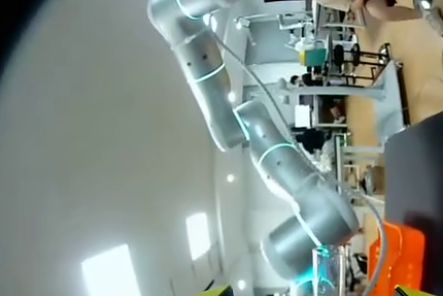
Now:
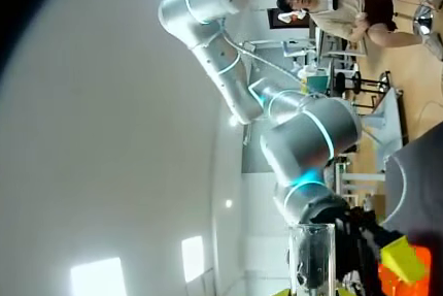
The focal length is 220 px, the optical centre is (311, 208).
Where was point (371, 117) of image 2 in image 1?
[370, 88]
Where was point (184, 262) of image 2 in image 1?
[190, 240]
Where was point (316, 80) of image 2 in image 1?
[314, 54]
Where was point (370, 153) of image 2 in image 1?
[370, 124]
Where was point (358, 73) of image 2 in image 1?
[356, 45]
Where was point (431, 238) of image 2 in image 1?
[424, 224]
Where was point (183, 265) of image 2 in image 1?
[189, 244]
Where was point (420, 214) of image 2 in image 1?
[415, 199]
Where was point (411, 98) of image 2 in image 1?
[411, 71]
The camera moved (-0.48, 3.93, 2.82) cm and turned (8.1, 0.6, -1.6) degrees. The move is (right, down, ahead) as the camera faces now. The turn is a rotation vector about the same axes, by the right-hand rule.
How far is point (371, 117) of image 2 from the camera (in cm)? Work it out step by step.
Same point in image 1: (370, 88)
Lens distortion: too large to triangulate
Depth ~ 221.6 cm
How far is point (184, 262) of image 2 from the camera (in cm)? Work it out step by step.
Same point in image 1: (190, 240)
Lens distortion: too large to triangulate
Depth ~ 256.0 cm
